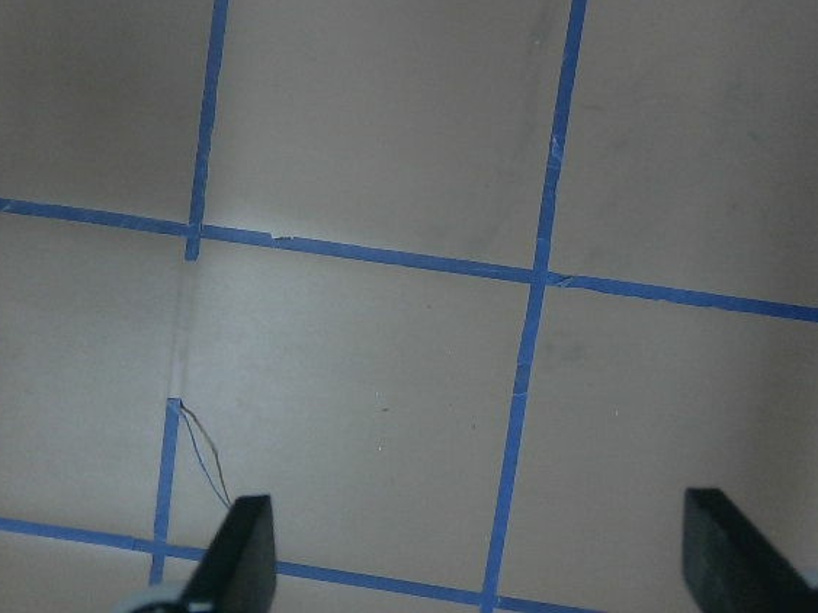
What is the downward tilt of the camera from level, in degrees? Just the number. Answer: 81
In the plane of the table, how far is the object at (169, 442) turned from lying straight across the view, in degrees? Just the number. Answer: 83
